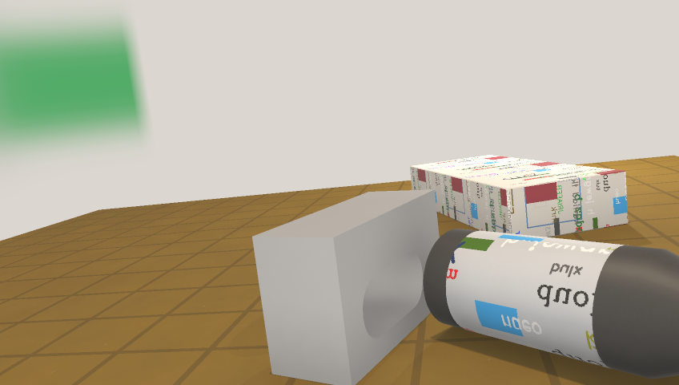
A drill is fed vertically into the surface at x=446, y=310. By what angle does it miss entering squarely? 69 deg
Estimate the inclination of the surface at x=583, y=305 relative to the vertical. 16 deg
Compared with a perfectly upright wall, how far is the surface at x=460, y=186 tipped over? 0 deg
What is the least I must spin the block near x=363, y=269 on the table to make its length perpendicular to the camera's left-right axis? 32 deg
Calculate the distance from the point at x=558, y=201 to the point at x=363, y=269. 10 inches
